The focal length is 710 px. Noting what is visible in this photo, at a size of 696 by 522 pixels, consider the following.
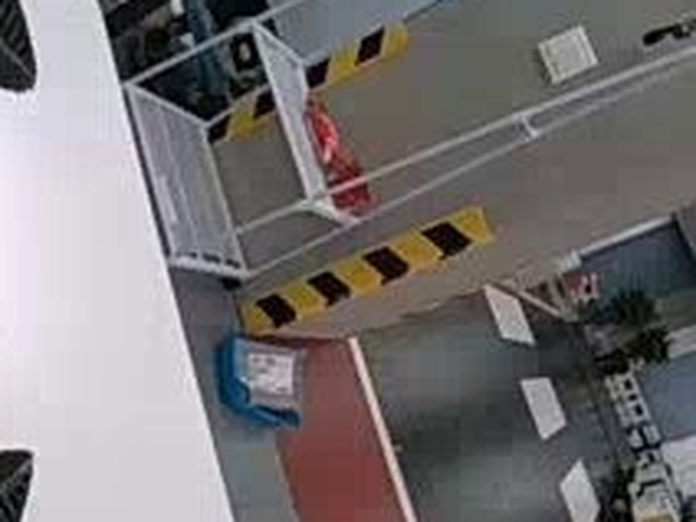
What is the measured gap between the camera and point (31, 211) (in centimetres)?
35.5

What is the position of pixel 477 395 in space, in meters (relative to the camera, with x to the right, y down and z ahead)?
(0.850, 0.892, 4.734)

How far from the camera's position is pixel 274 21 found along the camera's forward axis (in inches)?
86.15

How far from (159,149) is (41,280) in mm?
1736

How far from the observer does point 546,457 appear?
6.07 meters

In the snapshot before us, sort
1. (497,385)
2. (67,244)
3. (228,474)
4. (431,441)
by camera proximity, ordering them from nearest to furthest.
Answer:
(67,244)
(228,474)
(431,441)
(497,385)

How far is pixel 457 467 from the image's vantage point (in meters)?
3.73

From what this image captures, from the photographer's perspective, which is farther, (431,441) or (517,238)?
(431,441)

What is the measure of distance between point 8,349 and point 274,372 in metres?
1.72

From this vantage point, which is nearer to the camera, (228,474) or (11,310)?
(11,310)

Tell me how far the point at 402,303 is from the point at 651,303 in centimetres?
1234.8

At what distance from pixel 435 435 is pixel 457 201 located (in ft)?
6.33

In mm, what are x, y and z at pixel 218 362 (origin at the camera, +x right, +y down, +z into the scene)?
(-366, 286, 1979)

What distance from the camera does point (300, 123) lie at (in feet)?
6.23

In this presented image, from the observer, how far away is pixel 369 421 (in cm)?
290.8

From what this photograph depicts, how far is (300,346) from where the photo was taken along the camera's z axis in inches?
101.59

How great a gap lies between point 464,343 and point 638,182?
10.346 ft

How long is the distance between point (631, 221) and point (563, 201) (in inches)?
24.44

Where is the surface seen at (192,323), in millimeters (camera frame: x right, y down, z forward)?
(-432, 173, 1945)

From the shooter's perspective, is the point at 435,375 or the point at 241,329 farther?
the point at 435,375

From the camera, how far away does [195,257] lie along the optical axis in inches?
77.09

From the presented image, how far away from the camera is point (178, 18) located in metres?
2.55

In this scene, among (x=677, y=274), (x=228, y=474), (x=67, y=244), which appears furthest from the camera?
(x=677, y=274)
